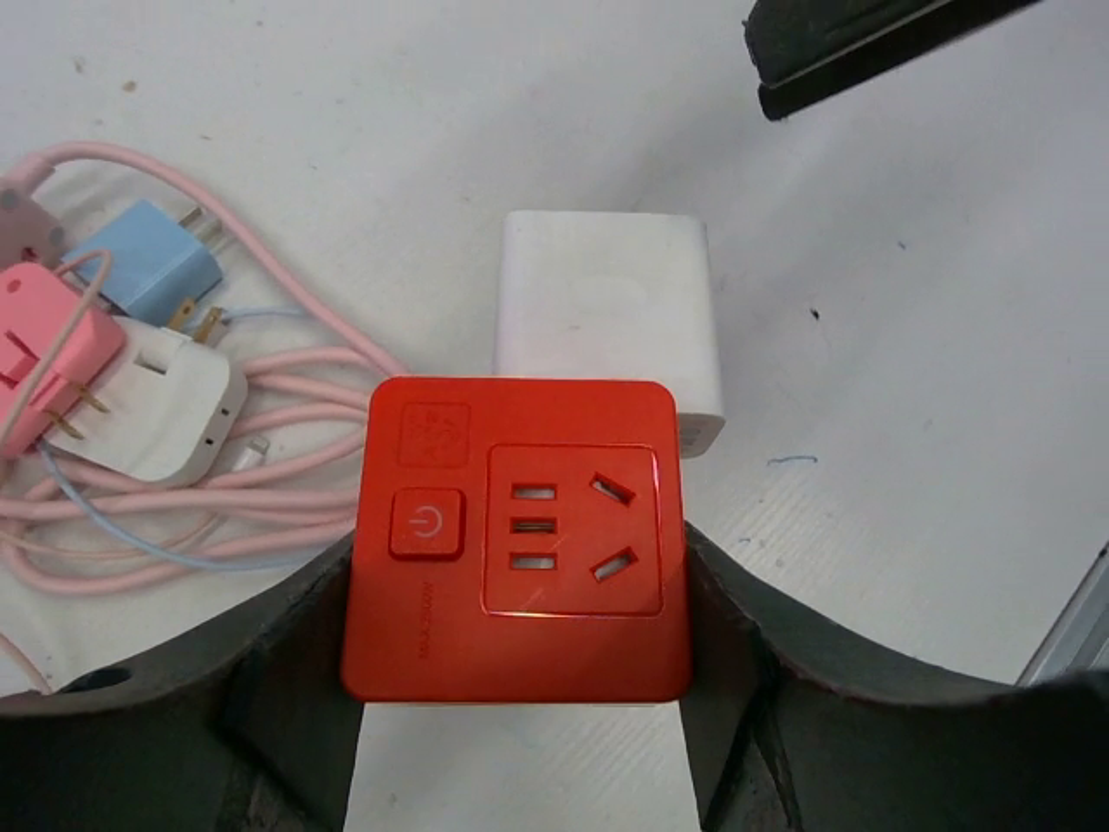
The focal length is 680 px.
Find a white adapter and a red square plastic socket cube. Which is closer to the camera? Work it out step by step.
White adapter: pixel (607, 293), depth ≈ 15.8 cm
Red square plastic socket cube: pixel (517, 572), depth ≈ 11.4 cm
Depths: 11.4 < 15.8
Closer to the camera: red square plastic socket cube
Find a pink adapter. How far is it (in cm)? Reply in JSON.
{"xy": [37, 299], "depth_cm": 24.8}
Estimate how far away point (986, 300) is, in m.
0.34
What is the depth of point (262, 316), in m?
0.30
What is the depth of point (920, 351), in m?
0.33
